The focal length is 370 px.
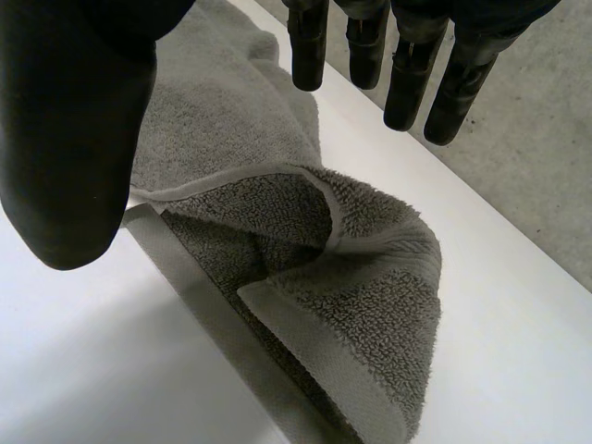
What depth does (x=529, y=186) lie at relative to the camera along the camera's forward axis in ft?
1.80

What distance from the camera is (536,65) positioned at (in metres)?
0.51

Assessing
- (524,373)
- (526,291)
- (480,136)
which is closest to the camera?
(524,373)

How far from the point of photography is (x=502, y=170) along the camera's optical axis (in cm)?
56.6

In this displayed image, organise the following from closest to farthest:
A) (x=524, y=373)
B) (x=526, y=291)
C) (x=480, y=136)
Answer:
(x=524, y=373) < (x=526, y=291) < (x=480, y=136)

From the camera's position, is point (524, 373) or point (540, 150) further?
point (540, 150)

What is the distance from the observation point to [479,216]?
0.53 m

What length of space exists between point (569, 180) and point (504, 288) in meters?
0.23

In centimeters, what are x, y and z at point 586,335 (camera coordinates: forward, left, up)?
(42.6, -34.7, -13.7)

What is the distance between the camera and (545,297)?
1.461ft

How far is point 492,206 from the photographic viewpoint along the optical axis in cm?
58.4

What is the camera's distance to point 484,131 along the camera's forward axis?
1.868ft

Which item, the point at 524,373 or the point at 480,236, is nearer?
the point at 524,373

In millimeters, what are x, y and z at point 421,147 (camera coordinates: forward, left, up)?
(614, -217, 121)

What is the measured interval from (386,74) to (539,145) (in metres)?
0.27

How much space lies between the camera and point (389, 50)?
62.5cm

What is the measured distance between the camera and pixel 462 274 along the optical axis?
0.39 meters

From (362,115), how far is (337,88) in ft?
0.24

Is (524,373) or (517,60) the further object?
(517,60)

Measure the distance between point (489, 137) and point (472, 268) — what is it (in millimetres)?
267

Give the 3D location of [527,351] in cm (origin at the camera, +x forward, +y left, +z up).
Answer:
(34.7, -22.6, -12.8)

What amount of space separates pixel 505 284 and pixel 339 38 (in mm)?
511

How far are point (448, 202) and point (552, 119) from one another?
193 mm
